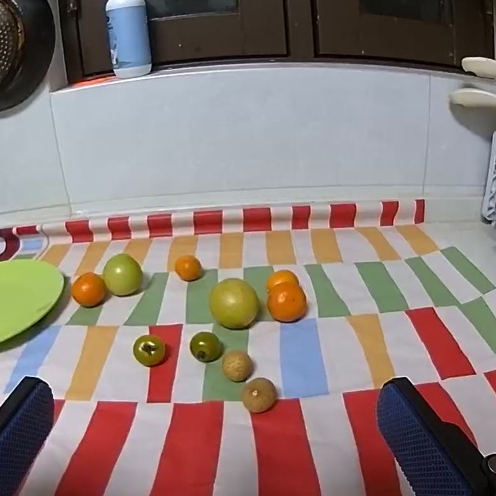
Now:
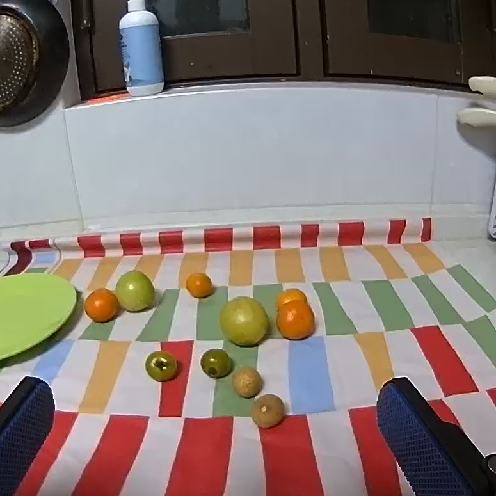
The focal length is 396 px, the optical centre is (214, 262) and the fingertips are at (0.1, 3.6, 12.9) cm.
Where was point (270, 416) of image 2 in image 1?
[261, 400]
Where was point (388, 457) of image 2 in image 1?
[384, 443]
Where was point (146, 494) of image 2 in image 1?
[135, 483]
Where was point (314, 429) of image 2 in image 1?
[307, 414]
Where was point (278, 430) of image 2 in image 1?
[270, 415]
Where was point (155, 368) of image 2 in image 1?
[143, 352]
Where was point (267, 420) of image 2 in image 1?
[259, 405]
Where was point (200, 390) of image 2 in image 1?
[190, 374]
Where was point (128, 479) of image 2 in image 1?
[116, 467]
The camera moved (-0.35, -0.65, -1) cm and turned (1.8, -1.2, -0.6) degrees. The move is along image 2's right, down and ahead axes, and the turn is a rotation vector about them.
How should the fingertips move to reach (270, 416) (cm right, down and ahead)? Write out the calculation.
Match in image 1: (261, 400)
Lens distortion: too large to triangulate
Depth by eye ≈ 29.9 cm
Right of the camera ≈ 4.4 cm
Down from the camera ≈ 12.3 cm
Offset = (right, down, depth) - fingertips = (4.4, 12.3, 29.9) - (0.1, 3.6, 12.9) = (4.3, 8.7, 17.0) cm
Is that point where the fingertips would close? no
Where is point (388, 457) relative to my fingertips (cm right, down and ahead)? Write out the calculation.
Match in image 1: (384, 443)
Lens distortion: too large to triangulate
Depth by eye ≈ 26.1 cm
Right of the camera ≈ 13.6 cm
Down from the camera ≈ 15.3 cm
Offset = (right, down, depth) - fingertips = (13.6, 15.3, 26.1) - (0.1, 3.6, 12.9) = (13.5, 11.7, 13.2) cm
Is that point where the fingertips would close? no
